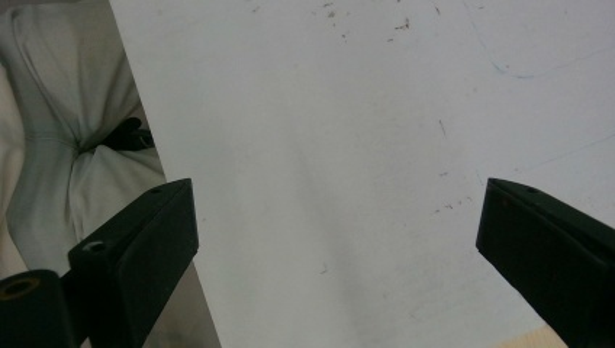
front-most of the point at <163, 29>, the point at <575, 241>:
The point at <575, 241>
